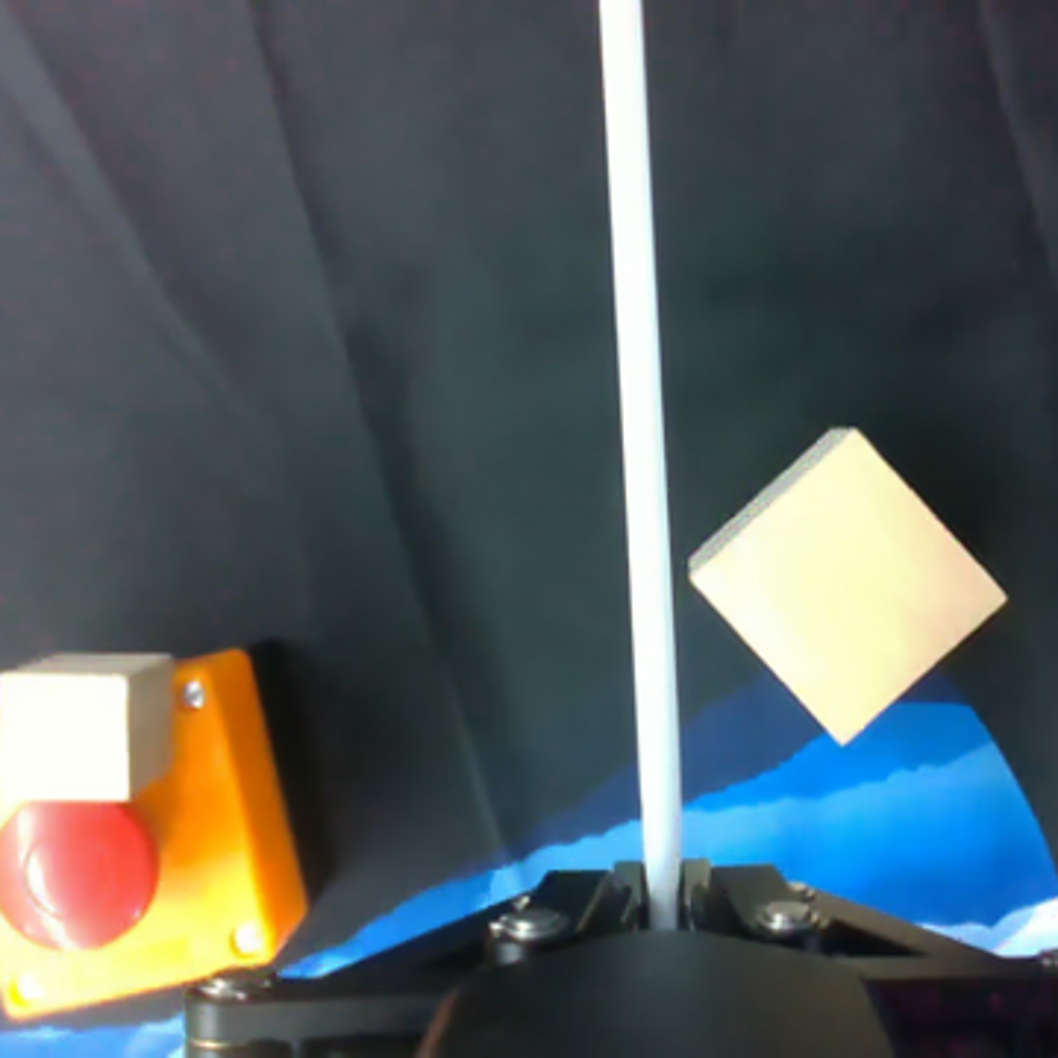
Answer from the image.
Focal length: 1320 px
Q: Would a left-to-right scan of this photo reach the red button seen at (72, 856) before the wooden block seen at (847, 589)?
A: yes
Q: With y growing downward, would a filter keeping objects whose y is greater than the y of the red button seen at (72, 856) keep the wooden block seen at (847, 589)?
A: no
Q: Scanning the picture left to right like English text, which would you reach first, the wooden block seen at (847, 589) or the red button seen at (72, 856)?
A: the red button
